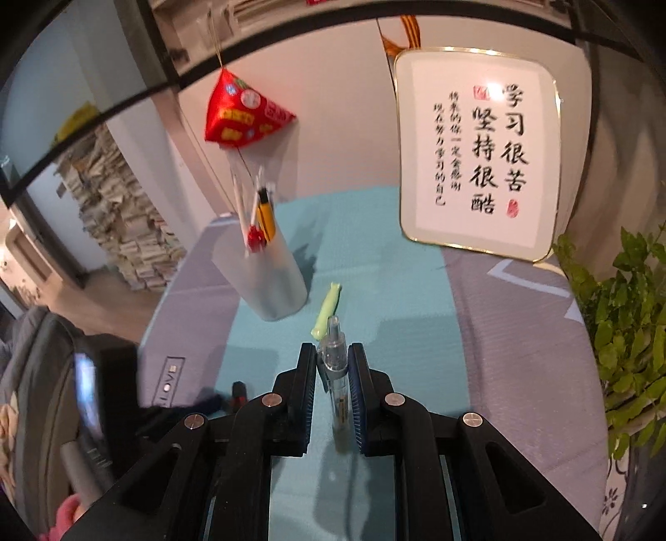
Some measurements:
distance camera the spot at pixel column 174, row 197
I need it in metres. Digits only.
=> 0.639
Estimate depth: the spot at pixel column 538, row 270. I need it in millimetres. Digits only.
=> 223
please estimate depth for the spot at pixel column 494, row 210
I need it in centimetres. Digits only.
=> 23.3
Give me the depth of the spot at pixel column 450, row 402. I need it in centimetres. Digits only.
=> 17.8
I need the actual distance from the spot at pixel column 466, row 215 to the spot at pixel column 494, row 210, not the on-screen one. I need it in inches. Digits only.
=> 1.3
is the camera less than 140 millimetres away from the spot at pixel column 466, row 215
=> no
